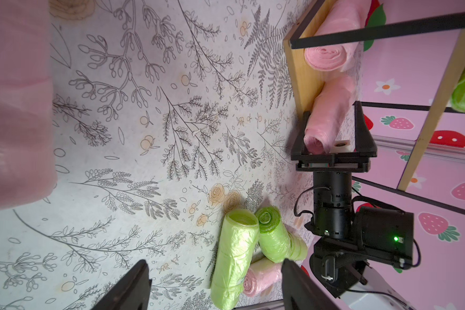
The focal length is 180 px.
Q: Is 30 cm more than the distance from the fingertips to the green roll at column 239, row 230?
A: Yes
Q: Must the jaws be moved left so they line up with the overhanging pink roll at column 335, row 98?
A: No
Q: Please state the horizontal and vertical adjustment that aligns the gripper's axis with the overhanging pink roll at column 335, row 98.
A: Right: 19.7 cm, up: 4.6 cm
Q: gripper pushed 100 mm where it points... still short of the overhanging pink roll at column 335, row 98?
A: Yes
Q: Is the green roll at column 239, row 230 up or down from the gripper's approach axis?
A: Down
